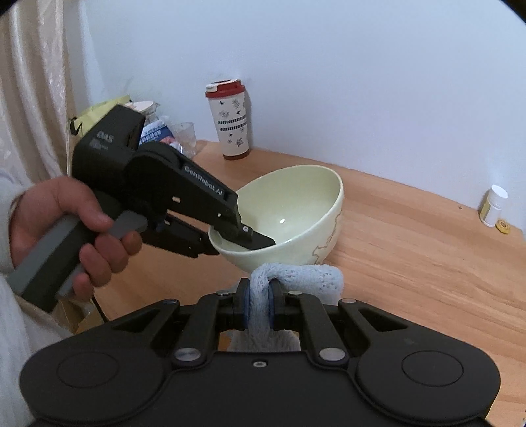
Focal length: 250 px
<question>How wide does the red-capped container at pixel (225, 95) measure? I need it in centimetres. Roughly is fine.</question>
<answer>For the red-capped container at pixel (225, 95), the width is 7 cm.</answer>
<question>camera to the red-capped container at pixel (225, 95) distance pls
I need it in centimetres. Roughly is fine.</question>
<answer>Measured from the camera, the red-capped container at pixel (225, 95) is 45 cm away.</answer>
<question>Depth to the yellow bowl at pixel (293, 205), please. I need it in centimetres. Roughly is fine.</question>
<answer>In this image, the depth of the yellow bowl at pixel (293, 205) is roughly 24 cm.</answer>
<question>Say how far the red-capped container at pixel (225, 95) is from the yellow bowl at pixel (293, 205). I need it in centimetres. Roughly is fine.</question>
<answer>The straight-line distance between the red-capped container at pixel (225, 95) and the yellow bowl at pixel (293, 205) is 34 cm.</answer>
